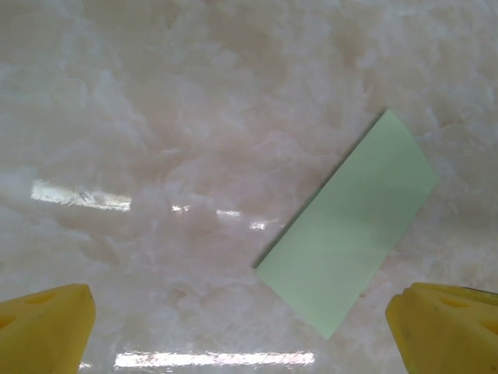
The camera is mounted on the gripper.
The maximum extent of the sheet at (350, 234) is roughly 0.19 m.
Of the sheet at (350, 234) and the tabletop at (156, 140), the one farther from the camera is the sheet.
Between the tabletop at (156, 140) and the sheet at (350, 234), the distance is 0.19 m.
